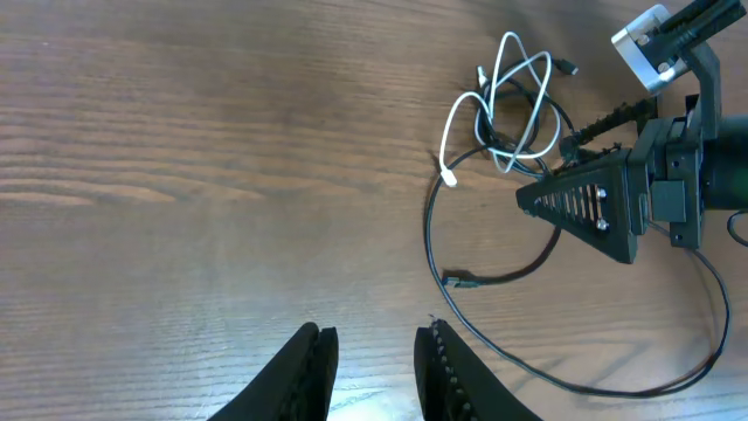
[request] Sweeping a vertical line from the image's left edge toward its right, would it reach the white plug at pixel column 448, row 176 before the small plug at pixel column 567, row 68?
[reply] Yes.
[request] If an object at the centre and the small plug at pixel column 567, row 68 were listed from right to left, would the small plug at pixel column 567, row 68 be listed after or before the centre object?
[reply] Before.
